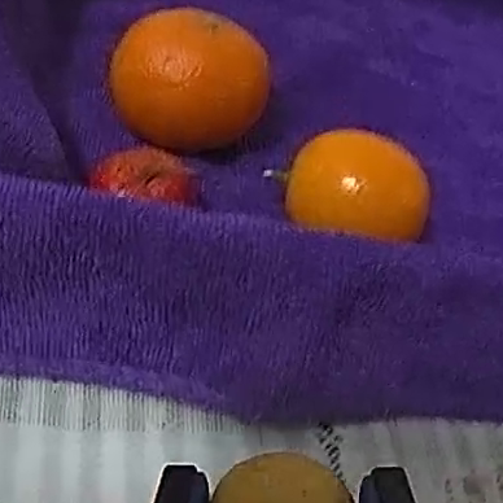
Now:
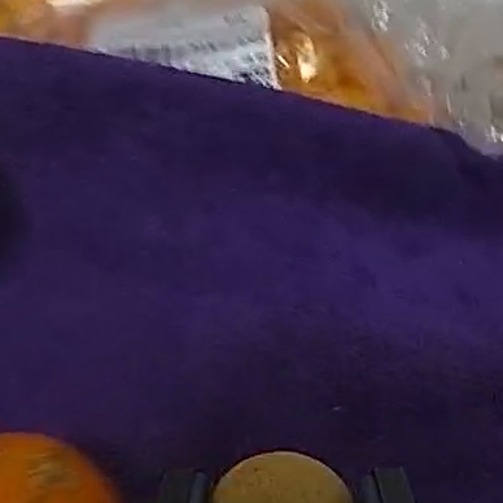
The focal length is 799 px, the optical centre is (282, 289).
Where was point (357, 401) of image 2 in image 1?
[427, 84]
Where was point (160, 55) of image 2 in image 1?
out of view
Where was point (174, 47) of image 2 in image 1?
out of view
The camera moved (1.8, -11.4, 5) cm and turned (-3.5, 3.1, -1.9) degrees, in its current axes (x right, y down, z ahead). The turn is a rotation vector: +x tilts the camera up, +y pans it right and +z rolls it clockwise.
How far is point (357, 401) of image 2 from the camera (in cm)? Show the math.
Same point in image 1: (427, 84)
Lens distortion: too large to triangulate
Depth by eye ≈ 21.0 cm
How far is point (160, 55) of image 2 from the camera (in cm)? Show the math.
Same point in image 1: out of view, so can't triangulate
Depth by eye ≈ 22.9 cm
